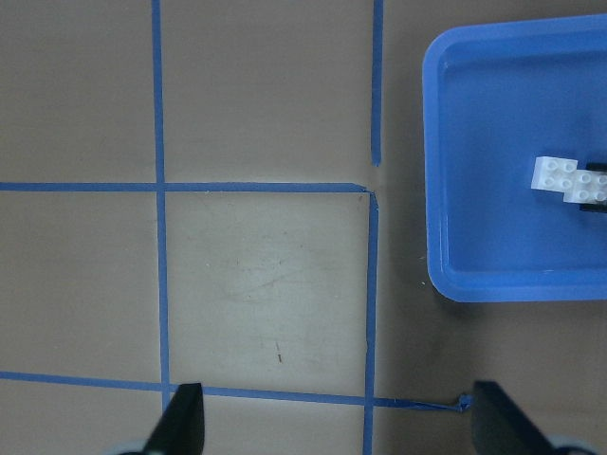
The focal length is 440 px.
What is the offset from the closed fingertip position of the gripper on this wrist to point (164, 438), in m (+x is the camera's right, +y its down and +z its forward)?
(-0.048, -0.004, -0.049)

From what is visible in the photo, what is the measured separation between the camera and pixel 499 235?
0.458 m

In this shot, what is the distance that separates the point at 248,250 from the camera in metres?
0.496

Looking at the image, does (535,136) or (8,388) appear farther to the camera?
(8,388)

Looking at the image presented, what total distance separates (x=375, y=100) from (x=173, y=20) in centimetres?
23.7

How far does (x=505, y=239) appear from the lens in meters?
0.457

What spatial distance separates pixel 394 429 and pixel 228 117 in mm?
396

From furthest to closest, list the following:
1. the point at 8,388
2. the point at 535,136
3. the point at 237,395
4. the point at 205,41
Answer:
the point at 8,388 > the point at 237,395 > the point at 205,41 > the point at 535,136

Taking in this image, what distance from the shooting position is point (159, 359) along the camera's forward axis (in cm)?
52.3

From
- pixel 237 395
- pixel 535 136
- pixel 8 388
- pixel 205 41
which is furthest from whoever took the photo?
pixel 8 388

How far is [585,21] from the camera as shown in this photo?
396mm

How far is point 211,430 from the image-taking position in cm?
52.4

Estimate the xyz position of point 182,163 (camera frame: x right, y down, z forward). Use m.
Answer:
(-0.139, -0.074, 0.495)

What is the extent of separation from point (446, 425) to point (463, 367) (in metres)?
0.069

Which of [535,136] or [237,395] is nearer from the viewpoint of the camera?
[535,136]

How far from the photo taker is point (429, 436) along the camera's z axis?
1.610ft

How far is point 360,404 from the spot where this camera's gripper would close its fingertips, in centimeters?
36.8

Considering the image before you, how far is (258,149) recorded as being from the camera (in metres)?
0.483

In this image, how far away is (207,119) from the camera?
0.486 m

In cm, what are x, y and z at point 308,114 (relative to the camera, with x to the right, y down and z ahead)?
(0.3, -12.4, 47.2)

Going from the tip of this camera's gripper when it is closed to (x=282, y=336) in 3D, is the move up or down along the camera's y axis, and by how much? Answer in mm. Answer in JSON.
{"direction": "down", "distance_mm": 65}

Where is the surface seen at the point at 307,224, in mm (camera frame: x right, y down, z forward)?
(2, -6, 484)

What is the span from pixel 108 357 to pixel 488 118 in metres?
0.510

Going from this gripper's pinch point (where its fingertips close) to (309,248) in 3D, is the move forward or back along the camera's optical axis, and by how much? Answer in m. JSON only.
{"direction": "forward", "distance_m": 0.326}

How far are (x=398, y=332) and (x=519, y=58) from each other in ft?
1.009

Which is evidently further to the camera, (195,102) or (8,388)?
(8,388)

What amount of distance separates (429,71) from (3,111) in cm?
48.5
